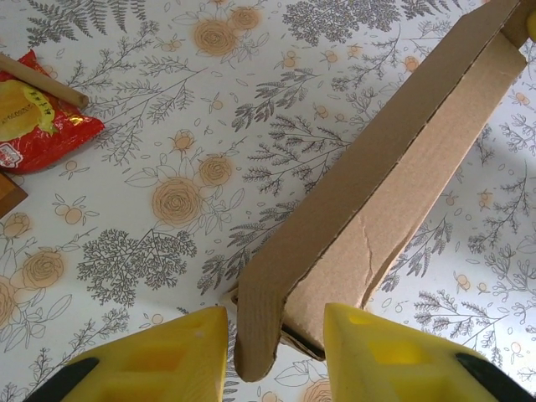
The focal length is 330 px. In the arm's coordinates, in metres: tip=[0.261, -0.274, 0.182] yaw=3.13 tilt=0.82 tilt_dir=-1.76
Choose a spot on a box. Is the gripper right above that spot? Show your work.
Box: at (393, 168)
Where the gripper would land: (274, 321)
Error right in the image ~ 0.050 m
Error up in the image ~ 0.057 m
Image right, in the arm's axes = (cos(yaw), sin(yaw)) = (cos(3.13), sin(3.13)) = (-1.000, 0.012)
Image up, in the arm's axes = (-sin(yaw), cos(yaw)) = (-0.012, -1.000)
Move = error right * image right + error up * image up = 0.050 * (-1.000, 0.012) + 0.057 * (-0.012, -1.000) = (-0.051, -0.056) m
New position = tip + move = (0.261, -0.274) + (-0.051, -0.056) = (0.210, -0.330) m
Length of the move = sqrt((-0.051)**2 + (-0.056)**2) = 0.076 m
Lined up (within 0.02 m)? 0.076 >= 0.02, so no
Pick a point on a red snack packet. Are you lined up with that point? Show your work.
Red snack packet: at (38, 109)
Where the gripper would land: (274, 321)
Error right in the image ~ -0.156 m
Error up in the image ~ 0.151 m
Image right, in the arm's axes = (cos(yaw), sin(yaw)) = (cos(3.13), sin(3.13)) = (-1.000, 0.012)
Image up, in the arm's axes = (-sin(yaw), cos(yaw)) = (-0.012, -1.000)
Move = error right * image right + error up * image up = -0.156 * (-1.000, 0.012) + 0.151 * (-0.012, -1.000) = (0.154, -0.153) m
New position = tip + move = (0.261, -0.274) + (0.154, -0.153) = (0.415, -0.427) m
Length of the move = sqrt(0.154**2 + (-0.153)**2) = 0.217 m
Lined up (within 0.02 m)? 0.217 >= 0.02, so no
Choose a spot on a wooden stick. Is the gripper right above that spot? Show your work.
Wooden stick: at (42, 79)
Where the gripper would land: (274, 321)
Error right in the image ~ -0.160 m
Error up in the image ~ 0.179 m
Image right, in the arm's axes = (cos(yaw), sin(yaw)) = (cos(3.13), sin(3.13)) = (-1.000, 0.012)
Image up, in the arm's axes = (-sin(yaw), cos(yaw)) = (-0.012, -1.000)
Move = error right * image right + error up * image up = -0.160 * (-1.000, 0.012) + 0.179 * (-0.012, -1.000) = (0.158, -0.181) m
New position = tip + move = (0.261, -0.274) + (0.158, -0.181) = (0.419, -0.455) m
Length of the move = sqrt(0.158**2 + (-0.181)**2) = 0.240 m
Lined up (within 0.02 m)? 0.240 >= 0.02, so no
